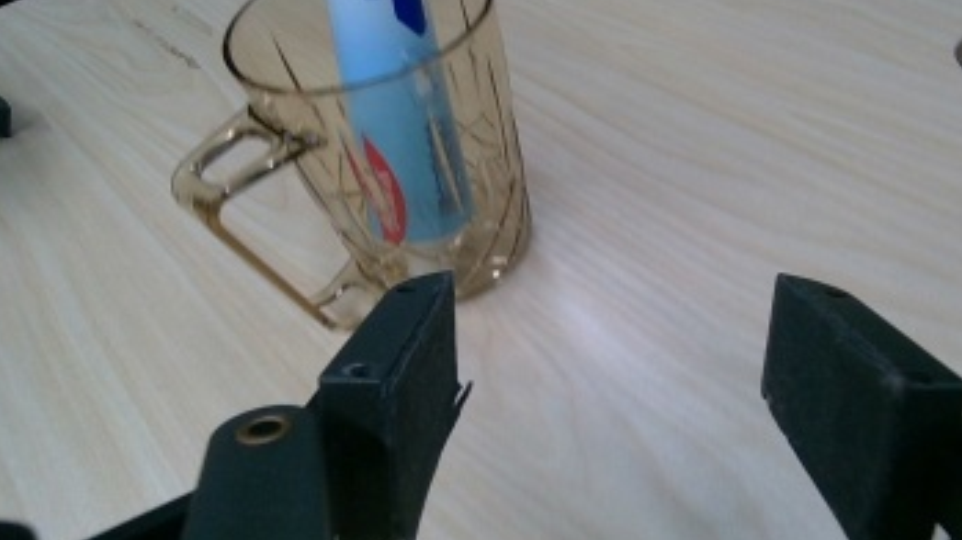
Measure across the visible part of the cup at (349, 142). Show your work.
Physical size ≈ 9.6 cm
Endpoints: (175, 173), (511, 114)
Size in the image = √((511 - 175)² + (173 - 114)²) = 341 px
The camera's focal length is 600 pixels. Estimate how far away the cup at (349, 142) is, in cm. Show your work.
Depth = focal length · physical size / size in the image = 600 · 9.6 / 341 = 16.9 cm
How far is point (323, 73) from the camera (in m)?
0.20
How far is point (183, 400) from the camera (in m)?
0.22
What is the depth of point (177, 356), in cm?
22.8
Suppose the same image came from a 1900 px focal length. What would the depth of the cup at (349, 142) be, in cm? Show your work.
Depth = focal length · physical size / size in the image = 1900 · 9.6 / 341 = 53.5 cm
